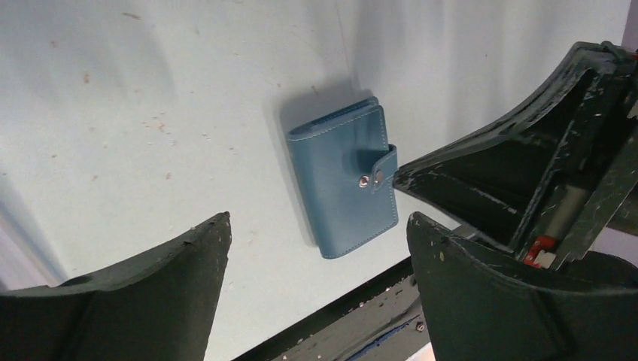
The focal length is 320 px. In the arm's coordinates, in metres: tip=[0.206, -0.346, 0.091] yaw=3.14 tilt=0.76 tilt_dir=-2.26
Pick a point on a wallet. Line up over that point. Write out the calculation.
Wallet: pixel (341, 152)
Where the gripper would land: (255, 177)
Offset right in the image ~ 0.058 m
Offset up in the image ~ 0.013 m
Image right, in the arm's axes = (cos(yaw), sin(yaw)) = (cos(3.14), sin(3.14)) = (-1.000, 0.002)
Image up, in the arm's axes = (-sin(yaw), cos(yaw)) = (-0.002, -1.000)
Move = offset right * image right + offset up * image up = 0.058 * (-1.000, 0.002) + 0.013 * (-0.002, -1.000) = (-0.058, -0.013) m
Goal = tip + move = (0.206, -0.346) + (-0.058, -0.013) = (0.148, -0.359) m
Distance to move = sqrt((-0.058)**2 + (-0.013)**2) = 0.059 m
Lined up already (within 0.02 m)? 0.059 >= 0.02, so no
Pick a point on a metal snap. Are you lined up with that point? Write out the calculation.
Metal snap: pixel (364, 180)
Where the gripper would land: (255, 177)
Offset right in the image ~ 0.079 m
Offset up in the image ~ -0.011 m
Image right, in the arm's axes = (cos(yaw), sin(yaw)) = (cos(3.14), sin(3.14)) = (-1.000, 0.002)
Image up, in the arm's axes = (-sin(yaw), cos(yaw)) = (-0.002, -1.000)
Move = offset right * image right + offset up * image up = 0.079 * (-1.000, 0.002) + (-0.011) * (-0.002, -1.000) = (-0.079, 0.011) m
Goal = tip + move = (0.206, -0.346) + (-0.079, 0.011) = (0.127, -0.335) m
Distance to move = sqrt((-0.079)**2 + 0.011**2) = 0.080 m
Lined up (within 0.02 m)? 0.080 >= 0.02, so no
